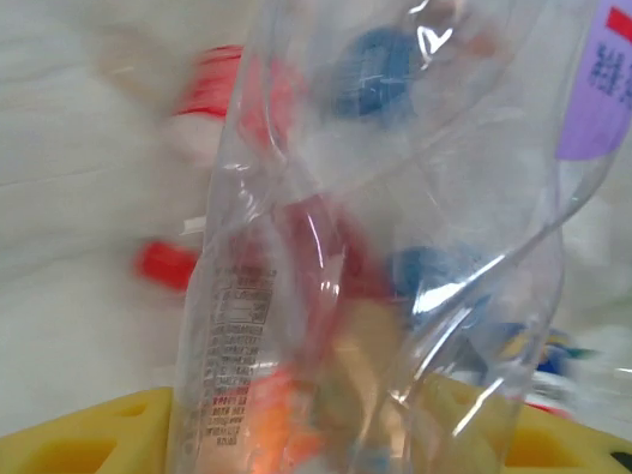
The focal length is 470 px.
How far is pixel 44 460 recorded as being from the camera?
0.061 m

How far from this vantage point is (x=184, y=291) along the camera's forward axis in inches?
9.80

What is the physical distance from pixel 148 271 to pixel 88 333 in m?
0.043

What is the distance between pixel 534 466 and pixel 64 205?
23.8cm

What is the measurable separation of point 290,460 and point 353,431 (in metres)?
0.031

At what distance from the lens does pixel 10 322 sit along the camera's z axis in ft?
0.682

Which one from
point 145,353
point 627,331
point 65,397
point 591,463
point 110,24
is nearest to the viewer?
point 591,463

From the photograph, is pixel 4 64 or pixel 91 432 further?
pixel 4 64

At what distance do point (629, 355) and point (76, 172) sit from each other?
0.459 m

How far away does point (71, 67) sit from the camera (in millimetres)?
261

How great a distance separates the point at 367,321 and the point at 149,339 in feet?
0.362

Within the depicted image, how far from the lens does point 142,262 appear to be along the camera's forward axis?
8.61 inches

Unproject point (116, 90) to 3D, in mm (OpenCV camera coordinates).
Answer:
(-118, -87, 271)

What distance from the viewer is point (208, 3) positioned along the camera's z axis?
32.6 cm

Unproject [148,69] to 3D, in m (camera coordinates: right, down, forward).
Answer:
(-0.105, -0.105, 0.285)

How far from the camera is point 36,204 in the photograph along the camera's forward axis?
9.03 inches

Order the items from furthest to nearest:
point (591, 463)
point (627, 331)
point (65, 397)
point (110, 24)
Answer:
point (627, 331)
point (110, 24)
point (65, 397)
point (591, 463)

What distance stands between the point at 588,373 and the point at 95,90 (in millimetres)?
417

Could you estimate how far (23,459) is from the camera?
6.0 cm

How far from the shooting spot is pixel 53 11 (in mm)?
267

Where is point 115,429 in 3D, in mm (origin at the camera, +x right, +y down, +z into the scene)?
(-30, 29, 69)

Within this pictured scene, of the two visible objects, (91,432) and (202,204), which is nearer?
(91,432)
